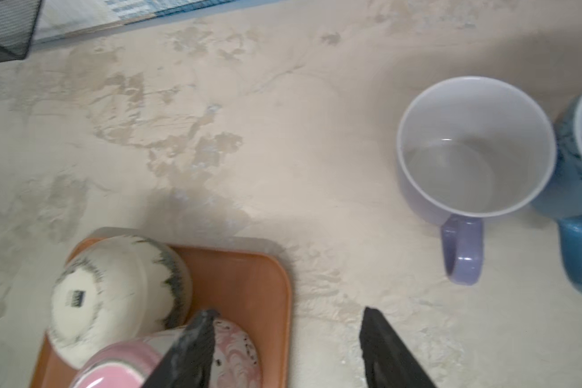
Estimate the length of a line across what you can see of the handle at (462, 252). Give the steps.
Physical size: about 4.1 cm
Edge pixels: (461, 215), (463, 284)
Apparent size = sqrt((463 - 461)^2 + (284 - 215)^2) = 69 px
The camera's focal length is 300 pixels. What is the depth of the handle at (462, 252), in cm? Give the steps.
Depth = focal length * physical size / apparent size = 300 * 4.1 / 69 = 17.8 cm
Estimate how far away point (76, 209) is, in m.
0.38
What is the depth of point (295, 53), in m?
0.35
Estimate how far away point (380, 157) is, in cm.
28.6
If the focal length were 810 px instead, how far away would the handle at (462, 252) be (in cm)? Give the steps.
Depth = focal length * physical size / apparent size = 810 * 4.1 / 69 = 48.1 cm
